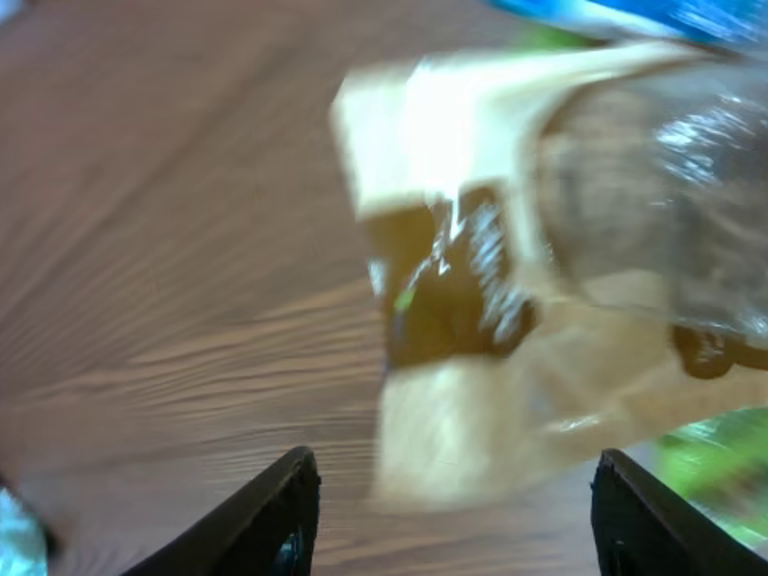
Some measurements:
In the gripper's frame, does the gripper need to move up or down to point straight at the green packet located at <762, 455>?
It's down.

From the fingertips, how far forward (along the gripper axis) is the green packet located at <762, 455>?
Something like 10cm.

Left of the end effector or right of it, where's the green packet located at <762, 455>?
Right, I think.

